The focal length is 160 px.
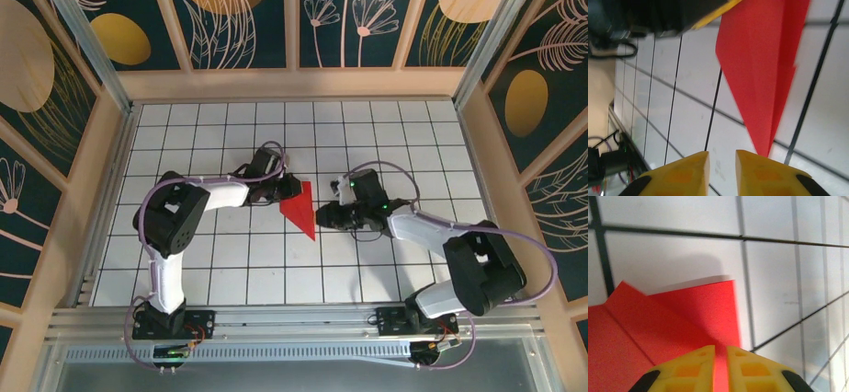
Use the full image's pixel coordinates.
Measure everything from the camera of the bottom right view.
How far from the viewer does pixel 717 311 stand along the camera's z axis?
0.376ft

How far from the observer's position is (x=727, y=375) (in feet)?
0.398

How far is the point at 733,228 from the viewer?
0.424 feet

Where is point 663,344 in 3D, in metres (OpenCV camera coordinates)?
(-0.031, 0.028, 0.090)

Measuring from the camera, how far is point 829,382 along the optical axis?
0.285 meters

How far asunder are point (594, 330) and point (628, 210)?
6.1 centimetres

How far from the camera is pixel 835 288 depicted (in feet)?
0.988

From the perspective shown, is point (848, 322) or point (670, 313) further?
point (848, 322)

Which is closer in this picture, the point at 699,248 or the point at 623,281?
the point at 623,281

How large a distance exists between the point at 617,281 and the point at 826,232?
0.314 metres

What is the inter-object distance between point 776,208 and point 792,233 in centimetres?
4.1

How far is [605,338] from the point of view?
0.248 feet

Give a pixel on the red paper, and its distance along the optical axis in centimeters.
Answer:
[682,314], 9.7 centimeters

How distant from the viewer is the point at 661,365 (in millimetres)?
68

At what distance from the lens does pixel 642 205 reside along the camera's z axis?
0.282ft

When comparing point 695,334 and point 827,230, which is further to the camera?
point 827,230

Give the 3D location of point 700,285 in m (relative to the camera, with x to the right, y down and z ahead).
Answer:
(-0.012, -0.006, 0.107)

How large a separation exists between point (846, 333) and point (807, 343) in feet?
0.697
